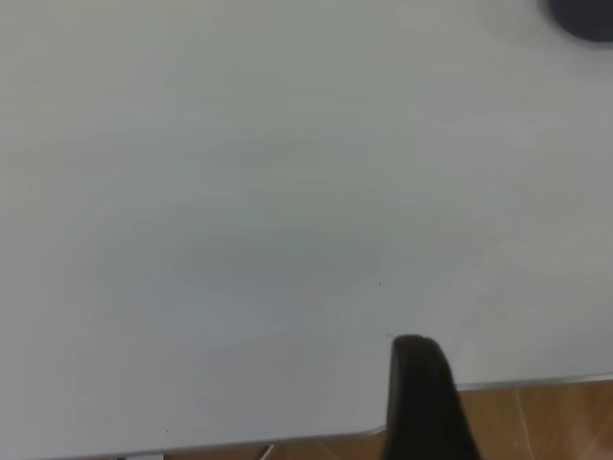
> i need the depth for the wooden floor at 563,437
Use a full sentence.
Measured from the camera, the wooden floor at 563,437 is 141.0 cm away.
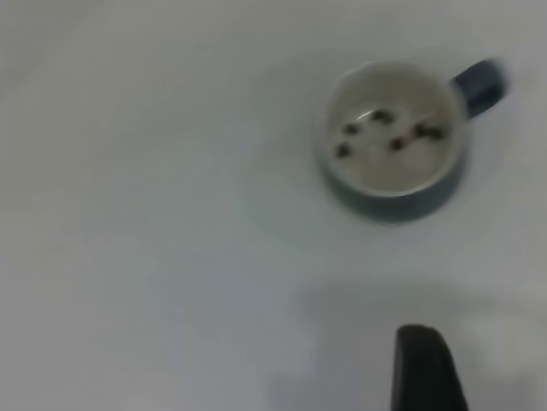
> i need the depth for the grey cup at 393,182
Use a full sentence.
Measured from the camera, the grey cup at 393,182 is 39.9 cm away.
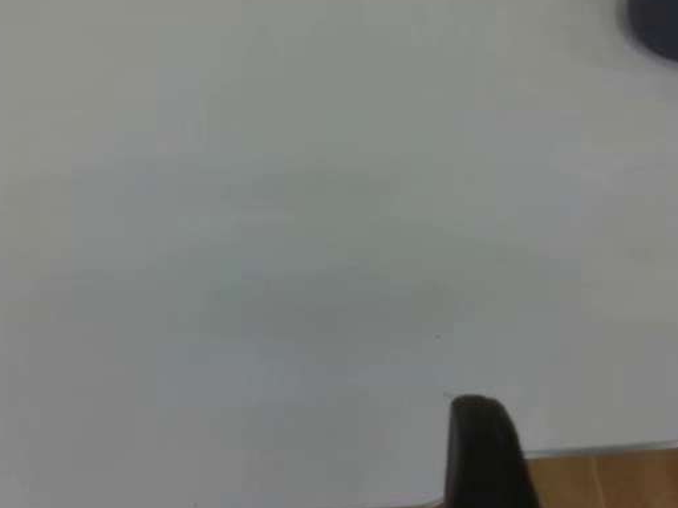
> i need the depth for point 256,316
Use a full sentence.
Measured from the camera, point 256,316 is 44.4 cm away.
